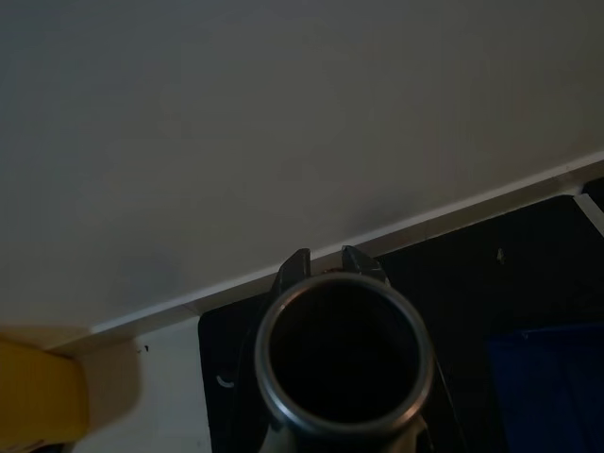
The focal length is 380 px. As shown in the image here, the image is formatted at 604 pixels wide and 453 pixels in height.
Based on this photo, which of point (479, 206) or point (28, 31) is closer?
point (28, 31)

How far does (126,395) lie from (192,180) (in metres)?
0.559

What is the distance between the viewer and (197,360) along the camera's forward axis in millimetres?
762

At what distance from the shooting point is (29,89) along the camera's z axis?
1.050ft

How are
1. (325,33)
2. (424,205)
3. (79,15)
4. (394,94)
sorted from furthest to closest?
(424,205)
(394,94)
(325,33)
(79,15)

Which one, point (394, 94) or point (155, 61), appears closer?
point (155, 61)

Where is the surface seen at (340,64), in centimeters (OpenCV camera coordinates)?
(3.9, -16.3, 37.7)

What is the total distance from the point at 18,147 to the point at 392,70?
15.01 inches

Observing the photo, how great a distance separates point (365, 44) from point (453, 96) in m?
0.151

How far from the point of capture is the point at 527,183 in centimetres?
69.5

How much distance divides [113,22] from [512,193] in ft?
2.257

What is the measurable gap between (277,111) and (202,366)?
55.2 cm

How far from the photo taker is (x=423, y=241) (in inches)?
29.72

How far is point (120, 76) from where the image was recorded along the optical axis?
33.1cm

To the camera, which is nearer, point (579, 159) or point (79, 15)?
point (79, 15)

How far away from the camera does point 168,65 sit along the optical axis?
33.3 cm

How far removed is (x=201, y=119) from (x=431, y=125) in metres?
0.287

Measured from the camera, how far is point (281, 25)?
329mm

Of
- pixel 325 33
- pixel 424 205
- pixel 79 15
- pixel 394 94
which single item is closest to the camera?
pixel 79 15

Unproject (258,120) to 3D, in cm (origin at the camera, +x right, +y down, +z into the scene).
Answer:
(-4.6, -11.6, 40.9)

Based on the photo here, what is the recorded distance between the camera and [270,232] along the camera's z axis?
612 mm

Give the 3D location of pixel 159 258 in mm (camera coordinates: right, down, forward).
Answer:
(-222, 47, 593)

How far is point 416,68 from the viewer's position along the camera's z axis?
1.327 ft
